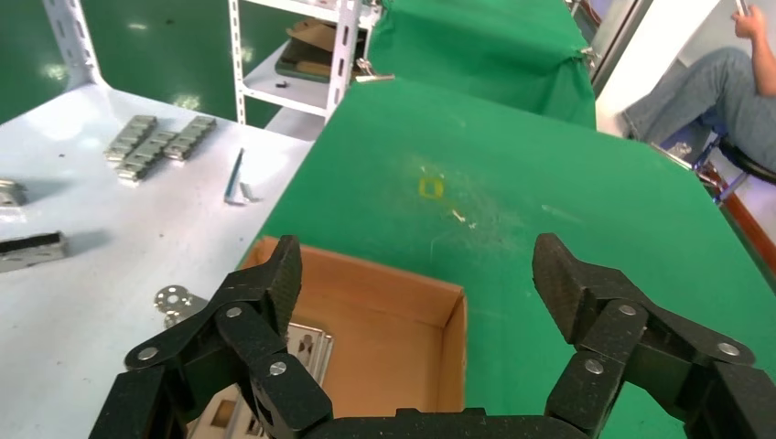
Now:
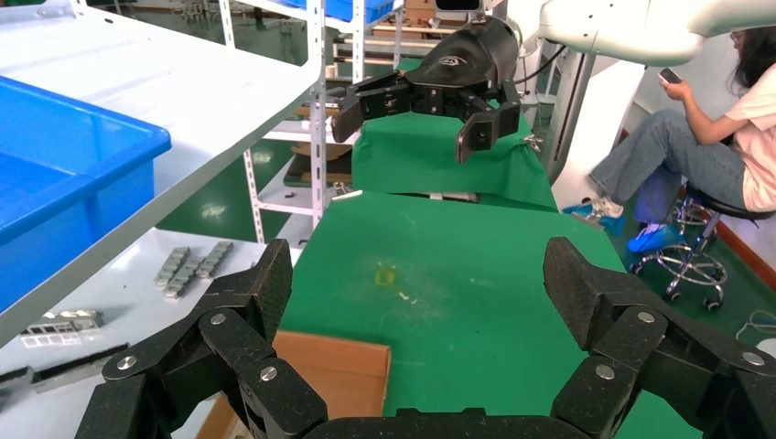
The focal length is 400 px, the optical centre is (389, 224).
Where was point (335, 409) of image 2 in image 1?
[374, 369]
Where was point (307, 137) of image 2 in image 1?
[314, 11]
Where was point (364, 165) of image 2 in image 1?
[383, 53]
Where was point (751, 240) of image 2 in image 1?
[758, 207]
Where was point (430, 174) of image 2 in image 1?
[459, 78]
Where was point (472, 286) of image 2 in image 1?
[545, 216]
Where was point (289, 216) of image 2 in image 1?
[279, 109]
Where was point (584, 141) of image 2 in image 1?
[626, 72]
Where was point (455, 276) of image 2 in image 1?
[522, 200]
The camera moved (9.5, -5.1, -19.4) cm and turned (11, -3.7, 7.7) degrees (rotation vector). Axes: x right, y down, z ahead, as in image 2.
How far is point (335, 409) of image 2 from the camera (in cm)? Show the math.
Same point in image 1: (374, 369)
Lens distortion: small
Without the rotation = (374, 369) rotated by (-11, 3.7, -7.7) degrees = (427, 463)
Shift in x = 427 − 335 = 92 px
Pixels from centre = 427 − 389 = 38 px
Depth = (focal length × move right − pixels from centre × move ahead) / shift = (400 × 9.5 − 38 × (-19.4)) / 92 = (3800 − (-737.2)) / 92 = 4537.2 / 92 = 49.3 cm
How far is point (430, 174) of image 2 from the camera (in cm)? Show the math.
Same point in image 1: (459, 78)
Lens distortion: small
Without the rotation = (459, 78) rotated by (-11, 3.7, -7.7) degrees = (467, 150)
Shift in x = 467 − 430 = 37 px
Pixels from centre = 467 − 389 = 78 px
Depth = (focal length × move right − pixels from centre × move ahead) / shift = (400 × 9.5 − 78 × (-19.4)) / 37 = (3800 − (-1513.2)) / 37 = 5313.2 / 37 = 143.6 cm
